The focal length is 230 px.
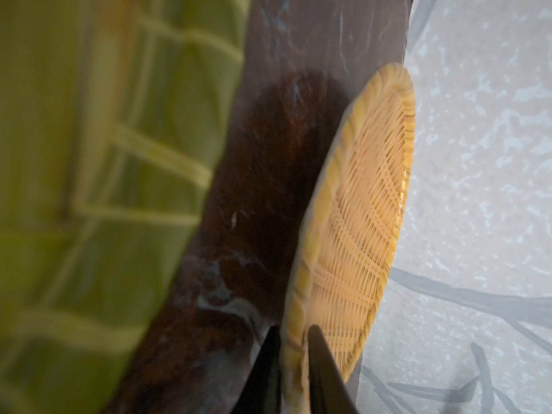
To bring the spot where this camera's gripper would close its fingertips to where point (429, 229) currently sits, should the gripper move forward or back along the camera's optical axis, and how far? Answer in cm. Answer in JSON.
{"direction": "forward", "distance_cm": 16.1}

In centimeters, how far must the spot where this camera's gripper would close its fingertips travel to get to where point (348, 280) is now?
6.6

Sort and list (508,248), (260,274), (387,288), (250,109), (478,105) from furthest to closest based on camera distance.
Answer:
(387,288), (508,248), (478,105), (260,274), (250,109)

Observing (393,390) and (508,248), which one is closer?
(508,248)

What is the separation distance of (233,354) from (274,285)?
28mm

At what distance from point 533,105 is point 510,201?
0.264 ft

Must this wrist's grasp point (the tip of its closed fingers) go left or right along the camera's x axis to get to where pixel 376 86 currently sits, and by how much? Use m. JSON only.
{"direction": "right", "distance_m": 0.027}

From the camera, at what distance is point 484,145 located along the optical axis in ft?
0.660

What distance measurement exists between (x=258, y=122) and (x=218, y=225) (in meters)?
0.032

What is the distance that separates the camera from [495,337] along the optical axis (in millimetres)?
251

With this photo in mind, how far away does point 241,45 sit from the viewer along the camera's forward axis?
62 millimetres

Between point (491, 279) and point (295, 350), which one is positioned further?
point (491, 279)

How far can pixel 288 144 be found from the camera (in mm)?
87

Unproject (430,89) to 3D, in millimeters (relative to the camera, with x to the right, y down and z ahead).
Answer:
(151, -107, 213)

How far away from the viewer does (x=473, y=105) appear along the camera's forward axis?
19.7 centimetres

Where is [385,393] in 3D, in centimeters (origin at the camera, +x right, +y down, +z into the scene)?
(19.1, 30.4, 38.9)

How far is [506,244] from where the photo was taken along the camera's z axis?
0.215 m

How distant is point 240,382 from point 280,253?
5.1 cm

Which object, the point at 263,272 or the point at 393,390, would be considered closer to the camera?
the point at 263,272

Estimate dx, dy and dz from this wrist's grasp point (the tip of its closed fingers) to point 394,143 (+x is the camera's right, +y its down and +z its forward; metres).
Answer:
(0.072, -0.090, 0.056)

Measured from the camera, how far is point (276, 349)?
0.079 meters

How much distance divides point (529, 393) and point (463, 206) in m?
0.230

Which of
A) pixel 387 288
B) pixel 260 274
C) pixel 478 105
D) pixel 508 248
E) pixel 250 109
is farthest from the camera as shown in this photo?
pixel 387 288

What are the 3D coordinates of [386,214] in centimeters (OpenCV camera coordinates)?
(8.8, 0.6, 17.6)

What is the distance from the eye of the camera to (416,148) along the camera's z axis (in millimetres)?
237

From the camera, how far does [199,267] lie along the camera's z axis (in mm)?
67

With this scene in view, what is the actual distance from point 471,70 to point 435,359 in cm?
34.1
